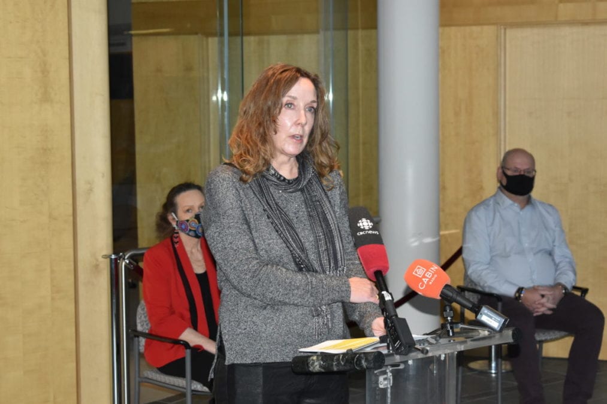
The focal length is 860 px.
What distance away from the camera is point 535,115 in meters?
6.48

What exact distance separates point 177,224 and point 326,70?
7.50ft

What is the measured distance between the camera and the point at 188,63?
4.79 m

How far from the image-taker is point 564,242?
555cm

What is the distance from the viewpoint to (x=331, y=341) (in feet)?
7.06

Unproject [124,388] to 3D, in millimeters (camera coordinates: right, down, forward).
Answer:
(-860, 897, 4148)

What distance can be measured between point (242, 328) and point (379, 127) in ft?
11.0

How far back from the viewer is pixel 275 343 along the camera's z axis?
87.7 inches

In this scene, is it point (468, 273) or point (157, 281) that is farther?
point (468, 273)

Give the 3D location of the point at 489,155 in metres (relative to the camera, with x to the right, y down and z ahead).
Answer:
(1.42, -0.36, 6.57)

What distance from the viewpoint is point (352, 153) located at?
652cm

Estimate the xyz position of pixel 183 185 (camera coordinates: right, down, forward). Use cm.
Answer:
(-63, -9, 450)

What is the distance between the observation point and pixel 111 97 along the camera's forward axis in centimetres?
407

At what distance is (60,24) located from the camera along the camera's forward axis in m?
3.77

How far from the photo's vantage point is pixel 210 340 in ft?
13.6

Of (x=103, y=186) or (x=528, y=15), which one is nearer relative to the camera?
(x=103, y=186)

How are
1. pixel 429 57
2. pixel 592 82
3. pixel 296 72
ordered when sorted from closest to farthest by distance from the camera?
1. pixel 296 72
2. pixel 429 57
3. pixel 592 82

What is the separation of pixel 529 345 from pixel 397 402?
10.0ft

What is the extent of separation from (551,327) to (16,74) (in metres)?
3.36

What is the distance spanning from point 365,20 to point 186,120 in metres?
2.40

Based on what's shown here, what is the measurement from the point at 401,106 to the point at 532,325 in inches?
59.5

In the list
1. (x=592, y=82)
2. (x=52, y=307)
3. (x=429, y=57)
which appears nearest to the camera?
(x=52, y=307)
